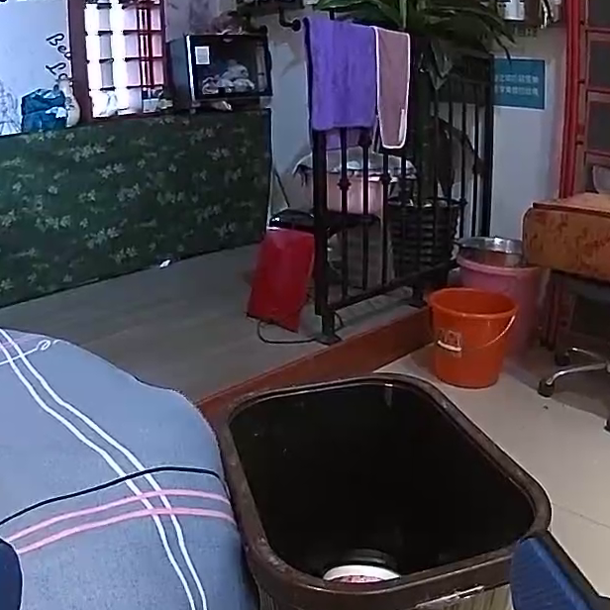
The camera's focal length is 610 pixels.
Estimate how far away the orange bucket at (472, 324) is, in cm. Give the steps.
Real size ≈ 23.9 cm
Edges: (433, 332), (507, 343)
Size in the image = √((507 − 433)² + (343 − 332)²) = 75 px
Distance = focal length × real size / size in the image = 610 × 23.9 / 75 = 194.4 cm
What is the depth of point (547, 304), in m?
2.119
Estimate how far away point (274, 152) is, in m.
3.203
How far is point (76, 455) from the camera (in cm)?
34.0
